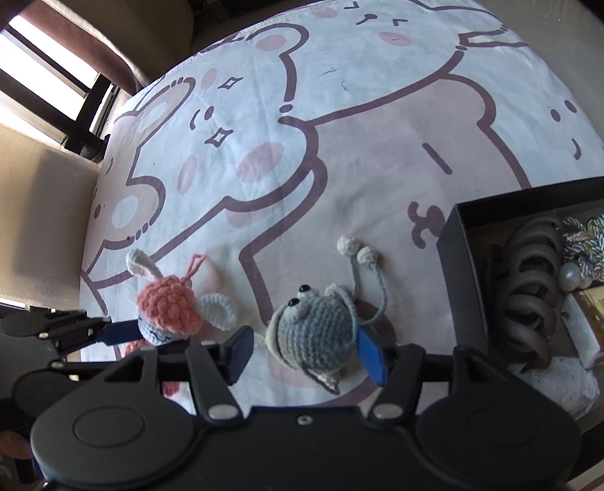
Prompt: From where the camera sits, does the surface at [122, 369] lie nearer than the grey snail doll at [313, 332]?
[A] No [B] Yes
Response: B

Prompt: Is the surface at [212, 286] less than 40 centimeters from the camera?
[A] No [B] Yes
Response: B

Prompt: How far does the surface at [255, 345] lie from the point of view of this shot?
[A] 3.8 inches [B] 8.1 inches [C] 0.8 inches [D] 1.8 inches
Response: B

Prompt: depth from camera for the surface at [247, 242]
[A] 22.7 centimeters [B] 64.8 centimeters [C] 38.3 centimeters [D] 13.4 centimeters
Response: A

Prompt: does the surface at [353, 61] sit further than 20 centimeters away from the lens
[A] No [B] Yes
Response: B

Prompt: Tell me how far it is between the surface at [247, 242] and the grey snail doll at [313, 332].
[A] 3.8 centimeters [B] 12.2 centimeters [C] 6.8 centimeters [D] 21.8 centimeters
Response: B

